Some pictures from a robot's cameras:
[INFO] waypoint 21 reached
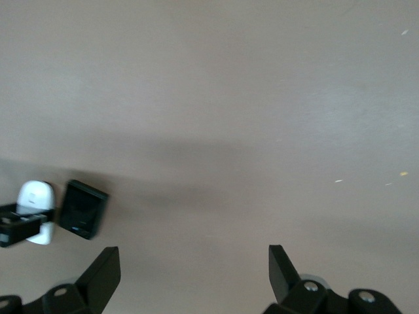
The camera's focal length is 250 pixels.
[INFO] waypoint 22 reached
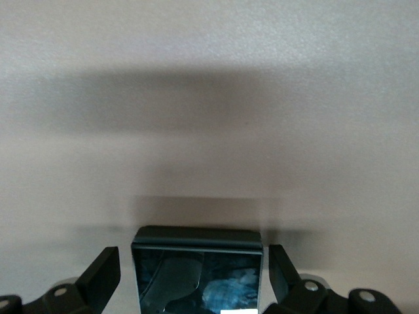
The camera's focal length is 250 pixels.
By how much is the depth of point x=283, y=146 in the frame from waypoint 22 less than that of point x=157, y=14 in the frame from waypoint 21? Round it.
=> 0.24 m
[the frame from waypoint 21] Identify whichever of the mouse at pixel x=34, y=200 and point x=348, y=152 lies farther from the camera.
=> The mouse at pixel x=34, y=200
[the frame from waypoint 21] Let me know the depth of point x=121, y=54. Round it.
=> 0.39 m
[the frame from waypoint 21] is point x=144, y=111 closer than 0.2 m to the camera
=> No
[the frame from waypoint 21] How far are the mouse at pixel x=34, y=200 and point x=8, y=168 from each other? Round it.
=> 0.09 m
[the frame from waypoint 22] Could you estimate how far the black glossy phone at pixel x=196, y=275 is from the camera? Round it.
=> 0.14 m
